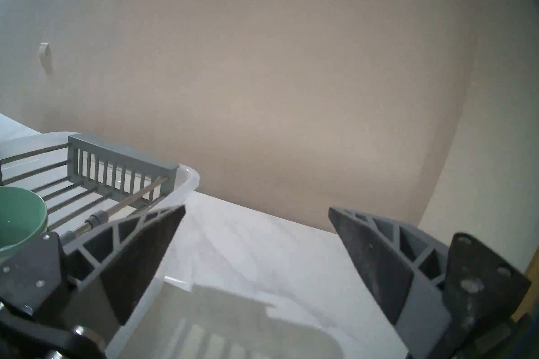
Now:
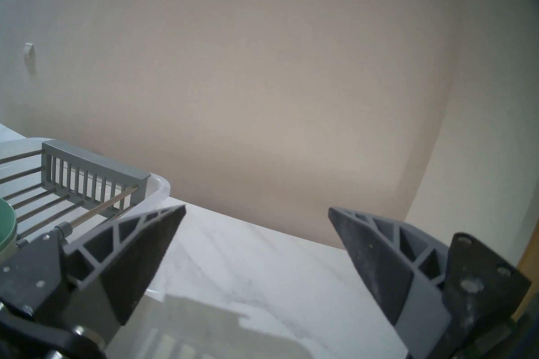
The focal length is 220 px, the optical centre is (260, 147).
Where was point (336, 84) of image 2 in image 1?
[354, 74]
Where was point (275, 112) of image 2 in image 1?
[293, 104]
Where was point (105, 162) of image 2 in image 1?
[134, 154]
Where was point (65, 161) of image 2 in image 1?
[93, 154]
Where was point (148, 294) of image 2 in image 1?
[175, 284]
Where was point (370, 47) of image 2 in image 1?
[389, 37]
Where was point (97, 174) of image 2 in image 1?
[126, 166]
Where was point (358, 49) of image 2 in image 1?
[376, 39]
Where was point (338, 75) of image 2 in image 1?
[356, 65]
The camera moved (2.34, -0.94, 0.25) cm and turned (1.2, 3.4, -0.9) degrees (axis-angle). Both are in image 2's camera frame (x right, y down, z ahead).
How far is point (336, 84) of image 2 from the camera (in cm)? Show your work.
Same point in image 1: (354, 74)
Lens distortion: small
Corrected for the turn = (354, 74) rotated by (-1.2, -3.4, 0.9) degrees = (339, 82)
Disparity in x = 339 − 336 = 3 px, too small to triangulate
Estimated depth ≈ 91.3 cm
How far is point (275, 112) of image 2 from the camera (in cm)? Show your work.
Same point in image 1: (293, 104)
Lens distortion: small
Corrected for the turn = (293, 104) rotated by (-1.2, -3.4, 0.9) degrees = (280, 109)
Disparity in x = 280 − 275 = 5 px, too small to triangulate
Estimated depth ≈ 95.4 cm
